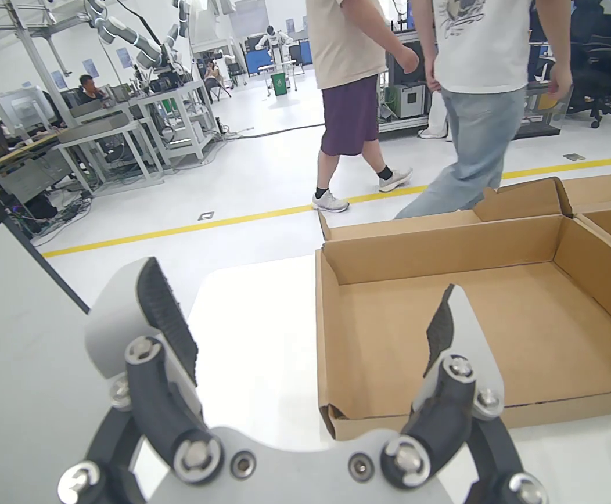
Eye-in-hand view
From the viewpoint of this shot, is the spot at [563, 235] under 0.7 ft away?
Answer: no
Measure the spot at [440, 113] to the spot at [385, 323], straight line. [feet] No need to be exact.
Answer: 10 ft
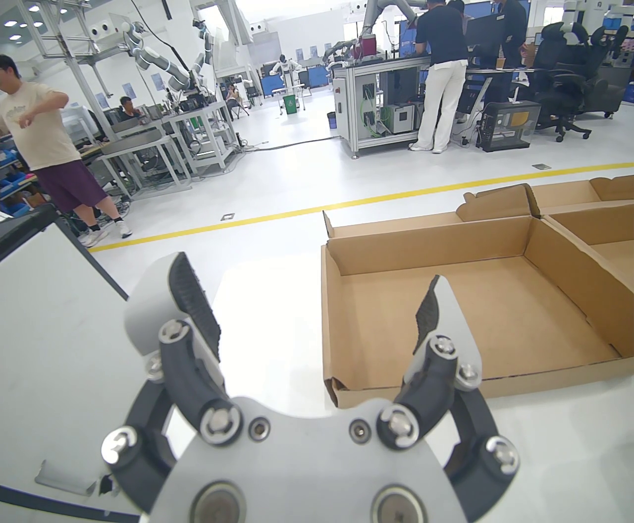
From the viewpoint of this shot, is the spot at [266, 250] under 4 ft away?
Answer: no
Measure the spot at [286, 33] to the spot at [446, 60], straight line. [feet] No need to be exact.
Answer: 14 ft
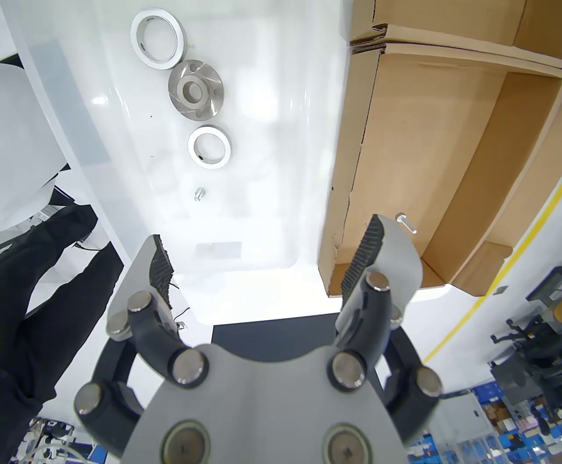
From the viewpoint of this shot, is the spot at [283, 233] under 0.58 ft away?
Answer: no
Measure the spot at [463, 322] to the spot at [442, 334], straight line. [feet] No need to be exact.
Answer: 1 ft
